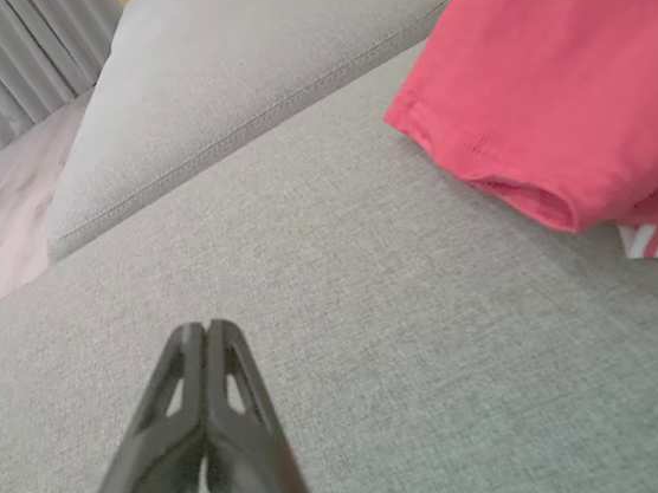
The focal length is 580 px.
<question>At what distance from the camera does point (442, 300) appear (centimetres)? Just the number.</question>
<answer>21.7</answer>
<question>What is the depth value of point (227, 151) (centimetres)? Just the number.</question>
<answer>61.3</answer>
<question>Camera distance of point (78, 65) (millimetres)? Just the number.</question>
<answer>3372</answer>
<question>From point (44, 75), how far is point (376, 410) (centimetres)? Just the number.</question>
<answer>375.4</answer>
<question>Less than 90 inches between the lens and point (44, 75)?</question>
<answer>no</answer>
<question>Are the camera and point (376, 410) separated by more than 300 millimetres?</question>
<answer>no</answer>
